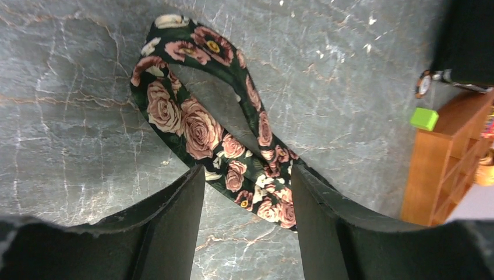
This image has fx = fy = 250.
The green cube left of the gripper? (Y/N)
N
